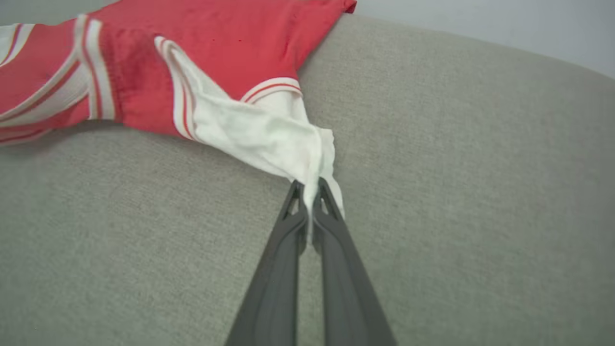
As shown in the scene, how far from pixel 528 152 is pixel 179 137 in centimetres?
29.5

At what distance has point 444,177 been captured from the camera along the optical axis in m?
0.178

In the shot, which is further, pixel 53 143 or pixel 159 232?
pixel 53 143

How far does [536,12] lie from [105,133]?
619 mm

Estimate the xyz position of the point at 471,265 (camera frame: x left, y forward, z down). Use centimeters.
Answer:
(-10.8, 14.9, 6.2)

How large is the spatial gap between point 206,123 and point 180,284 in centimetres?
10.8

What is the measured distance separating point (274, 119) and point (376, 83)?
0.139m

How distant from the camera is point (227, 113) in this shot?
15.2cm

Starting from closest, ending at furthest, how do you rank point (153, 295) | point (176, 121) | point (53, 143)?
point (153, 295) → point (176, 121) → point (53, 143)

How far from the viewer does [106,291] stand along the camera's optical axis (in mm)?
148

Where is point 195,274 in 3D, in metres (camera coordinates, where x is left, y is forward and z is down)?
(0.072, 0.150, 0.067)

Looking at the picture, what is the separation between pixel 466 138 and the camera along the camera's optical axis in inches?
7.76

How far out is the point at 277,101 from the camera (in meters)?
0.181

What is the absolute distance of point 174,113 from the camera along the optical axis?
0.181 metres

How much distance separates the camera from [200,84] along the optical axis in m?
0.164

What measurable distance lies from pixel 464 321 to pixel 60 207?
0.295m

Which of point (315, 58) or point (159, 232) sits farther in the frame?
point (315, 58)

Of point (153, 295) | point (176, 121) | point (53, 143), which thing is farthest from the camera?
point (53, 143)

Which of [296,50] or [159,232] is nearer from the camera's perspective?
[159,232]

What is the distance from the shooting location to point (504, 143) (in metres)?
0.196

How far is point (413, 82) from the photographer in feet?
0.755

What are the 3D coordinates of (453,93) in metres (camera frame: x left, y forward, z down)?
(-0.144, 0.224, -0.075)

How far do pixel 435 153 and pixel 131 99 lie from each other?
0.258 metres
